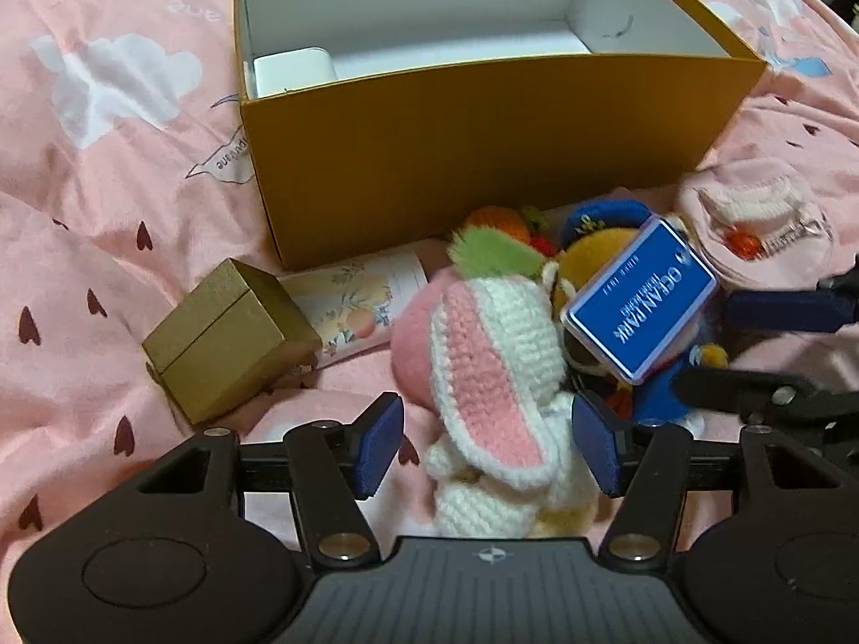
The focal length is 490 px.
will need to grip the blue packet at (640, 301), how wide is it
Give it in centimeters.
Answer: 3.9 cm.
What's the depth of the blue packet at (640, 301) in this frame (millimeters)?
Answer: 181 mm.
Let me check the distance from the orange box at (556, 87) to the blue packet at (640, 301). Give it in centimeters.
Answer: 10.5 cm.
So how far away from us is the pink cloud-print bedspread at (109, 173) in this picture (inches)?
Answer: 8.5 in.
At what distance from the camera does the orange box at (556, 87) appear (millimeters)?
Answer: 212 mm.
